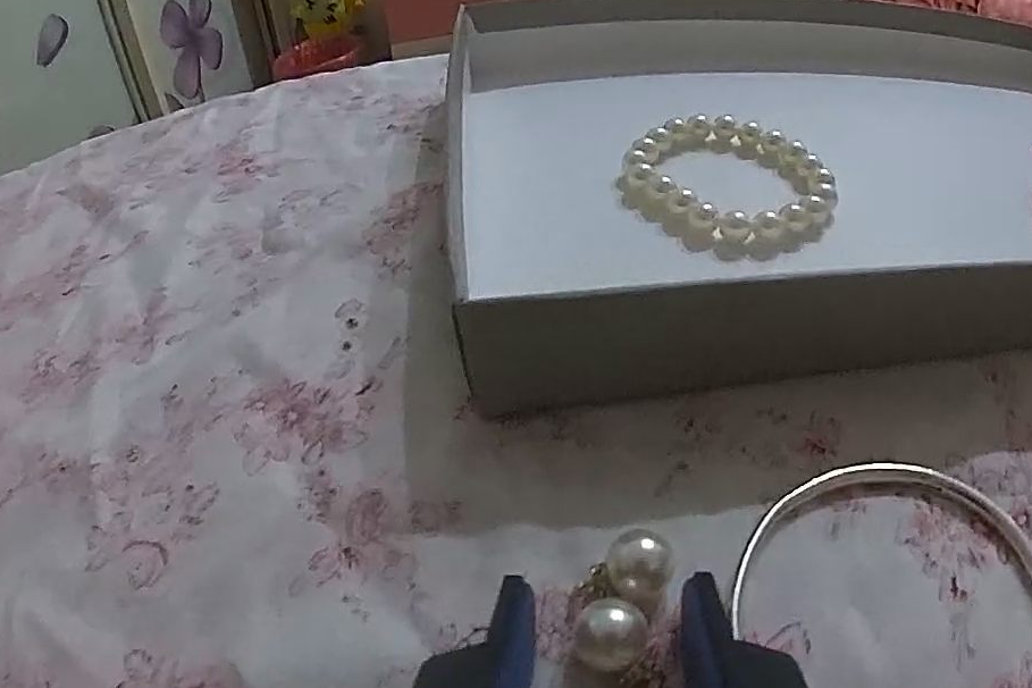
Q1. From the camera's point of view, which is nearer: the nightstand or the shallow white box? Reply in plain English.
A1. The shallow white box is closest.

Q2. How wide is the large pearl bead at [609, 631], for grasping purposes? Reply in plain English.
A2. About 13 mm across.

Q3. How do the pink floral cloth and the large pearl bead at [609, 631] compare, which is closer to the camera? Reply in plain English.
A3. The nearer one is the large pearl bead.

